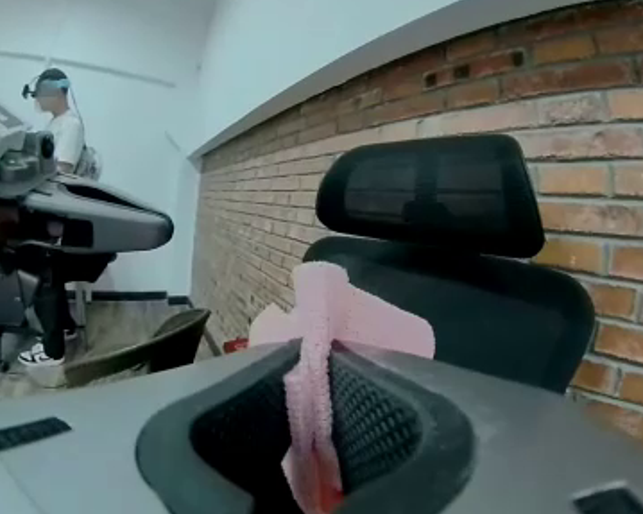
<question>What's the camera's distance to the surface at 110,330?</question>
<answer>about 173 centimeters</answer>
<question>The surface at 300,181 nearer to the lens than the surface at 171,251? Return a boolean.</question>
<answer>true</answer>
<question>Say the depth of the surface at 350,83.</question>
<answer>about 74 centimeters</answer>
<question>Find the real distance, not the image one, between the surface at 171,251 and the surface at 350,83.</question>
<answer>about 228 centimeters</answer>
